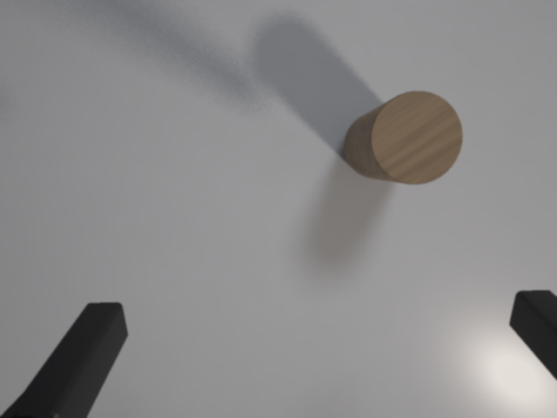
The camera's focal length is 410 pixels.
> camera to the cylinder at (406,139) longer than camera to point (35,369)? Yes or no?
No.
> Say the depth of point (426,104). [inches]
Depth: 5.5 inches.
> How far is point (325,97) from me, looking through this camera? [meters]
Point (325,97) sits about 0.194 meters away.
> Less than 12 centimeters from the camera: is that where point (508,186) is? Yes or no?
No.
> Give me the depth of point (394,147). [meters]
Its depth is about 0.140 meters.
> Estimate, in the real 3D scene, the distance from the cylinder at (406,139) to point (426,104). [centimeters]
Roughly 1.3 centimeters.
